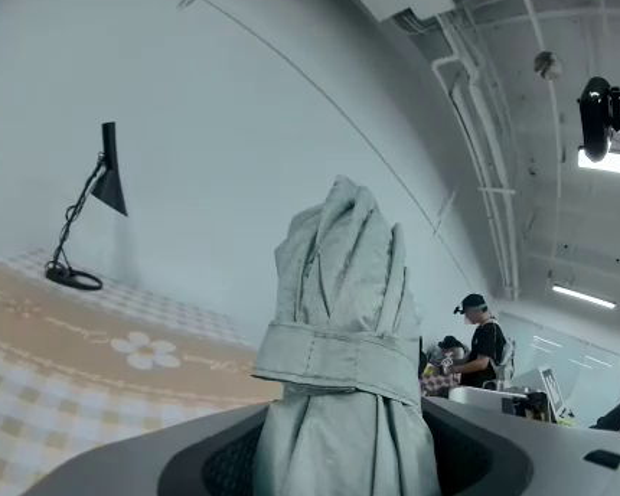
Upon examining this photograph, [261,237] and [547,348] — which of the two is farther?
[547,348]

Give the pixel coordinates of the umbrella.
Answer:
(349,397)

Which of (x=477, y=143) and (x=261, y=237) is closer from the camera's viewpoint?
(x=261, y=237)

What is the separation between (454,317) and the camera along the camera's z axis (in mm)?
2663

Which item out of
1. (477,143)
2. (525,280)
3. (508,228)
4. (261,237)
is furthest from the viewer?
(525,280)

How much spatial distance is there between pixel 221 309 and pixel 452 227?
8.115 feet

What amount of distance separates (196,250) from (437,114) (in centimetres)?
241.3

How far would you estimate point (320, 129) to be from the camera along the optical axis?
129.9 cm

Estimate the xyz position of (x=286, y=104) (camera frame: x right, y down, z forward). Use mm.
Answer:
(-152, -812, 1176)

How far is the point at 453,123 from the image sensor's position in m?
2.04

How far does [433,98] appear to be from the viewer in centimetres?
182.8

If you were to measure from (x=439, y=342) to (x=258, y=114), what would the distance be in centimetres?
315.2

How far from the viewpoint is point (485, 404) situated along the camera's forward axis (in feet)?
0.40

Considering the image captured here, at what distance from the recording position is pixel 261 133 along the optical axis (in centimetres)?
113.3

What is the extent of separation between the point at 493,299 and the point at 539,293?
40.13 inches

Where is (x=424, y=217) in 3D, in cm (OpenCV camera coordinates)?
(108.4, -33.2, 193.0)

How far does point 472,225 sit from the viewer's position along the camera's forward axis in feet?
8.30

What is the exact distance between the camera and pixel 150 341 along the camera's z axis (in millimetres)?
515
